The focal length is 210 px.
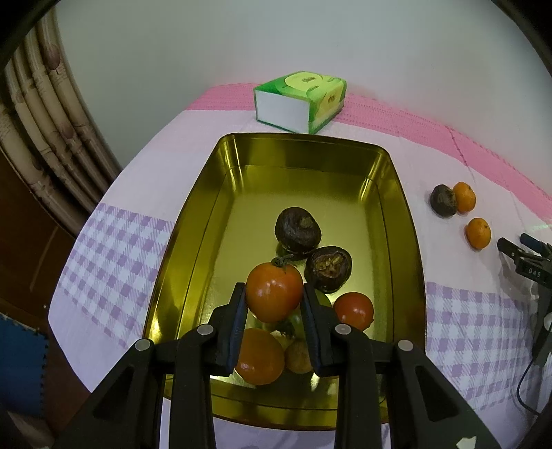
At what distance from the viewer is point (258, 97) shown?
0.857ft

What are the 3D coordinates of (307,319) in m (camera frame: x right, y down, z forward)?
(0.015, 0.038, 0.090)

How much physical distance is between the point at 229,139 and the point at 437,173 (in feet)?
0.947

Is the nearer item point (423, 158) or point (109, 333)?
point (109, 333)

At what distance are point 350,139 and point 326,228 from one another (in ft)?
0.548

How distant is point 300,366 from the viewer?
11.7cm

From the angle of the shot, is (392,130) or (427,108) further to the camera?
(427,108)

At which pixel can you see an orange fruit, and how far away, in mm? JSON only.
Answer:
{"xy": [259, 357], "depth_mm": 112}

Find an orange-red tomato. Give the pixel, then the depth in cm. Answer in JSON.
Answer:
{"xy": [274, 290], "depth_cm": 10.4}

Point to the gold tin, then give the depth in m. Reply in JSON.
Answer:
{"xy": [304, 152], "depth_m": 0.211}

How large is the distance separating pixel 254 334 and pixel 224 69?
1.755ft

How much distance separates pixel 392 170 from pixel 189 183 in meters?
0.221

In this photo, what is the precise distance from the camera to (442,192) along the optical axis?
18.9 centimetres

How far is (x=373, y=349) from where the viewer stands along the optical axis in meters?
0.067

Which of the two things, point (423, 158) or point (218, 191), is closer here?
point (218, 191)

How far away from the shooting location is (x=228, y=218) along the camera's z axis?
0.202 metres

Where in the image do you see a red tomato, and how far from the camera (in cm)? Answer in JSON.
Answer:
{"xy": [354, 311], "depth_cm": 12.8}

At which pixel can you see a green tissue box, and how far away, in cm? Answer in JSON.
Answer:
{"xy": [300, 100], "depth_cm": 23.2}

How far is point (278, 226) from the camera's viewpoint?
0.541 ft

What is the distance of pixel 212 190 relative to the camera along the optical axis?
0.640 feet

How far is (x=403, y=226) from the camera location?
0.488 feet

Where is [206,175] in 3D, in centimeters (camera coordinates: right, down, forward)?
(-6.1, -5.3, 18.0)
